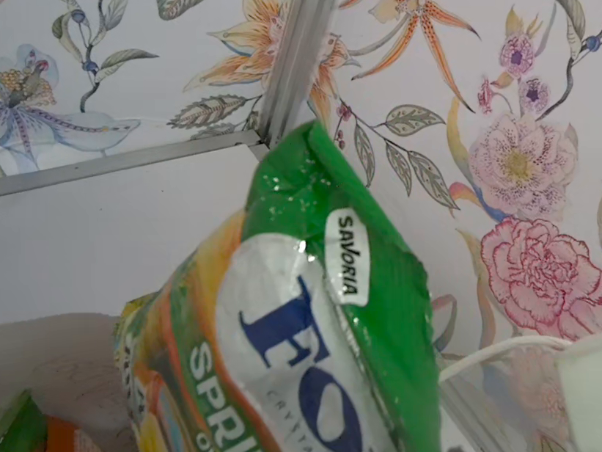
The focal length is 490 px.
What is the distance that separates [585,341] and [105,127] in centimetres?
61.7

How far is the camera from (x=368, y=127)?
625mm

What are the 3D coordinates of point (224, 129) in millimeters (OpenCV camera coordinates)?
(-96, -127, 739)

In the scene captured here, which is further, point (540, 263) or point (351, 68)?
point (351, 68)

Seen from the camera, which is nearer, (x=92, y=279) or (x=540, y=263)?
(x=540, y=263)

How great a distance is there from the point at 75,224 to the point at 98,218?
0.066 ft

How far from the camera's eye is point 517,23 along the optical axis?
16.64 inches

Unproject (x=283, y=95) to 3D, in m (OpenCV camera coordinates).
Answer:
(-0.018, -0.169, 0.711)

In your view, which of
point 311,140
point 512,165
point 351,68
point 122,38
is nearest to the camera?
point 311,140

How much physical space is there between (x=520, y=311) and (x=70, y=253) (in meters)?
0.452

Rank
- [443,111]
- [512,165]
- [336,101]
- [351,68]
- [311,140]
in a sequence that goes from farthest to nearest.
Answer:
1. [336,101]
2. [351,68]
3. [443,111]
4. [512,165]
5. [311,140]

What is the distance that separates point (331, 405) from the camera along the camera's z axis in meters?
0.105

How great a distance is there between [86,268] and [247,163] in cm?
22.2

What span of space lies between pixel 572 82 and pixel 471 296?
10.38 inches

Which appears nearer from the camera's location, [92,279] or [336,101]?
[92,279]

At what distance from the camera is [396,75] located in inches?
22.21

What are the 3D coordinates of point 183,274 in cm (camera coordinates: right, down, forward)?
(-2.7, 1.1, 13.6)

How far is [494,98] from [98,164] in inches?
17.60

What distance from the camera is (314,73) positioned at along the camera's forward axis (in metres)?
0.682

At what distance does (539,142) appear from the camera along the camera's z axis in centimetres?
43.6

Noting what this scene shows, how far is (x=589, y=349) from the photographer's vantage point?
0.364 feet

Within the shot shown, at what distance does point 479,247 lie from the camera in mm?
532

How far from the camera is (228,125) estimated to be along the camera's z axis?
2.425 feet
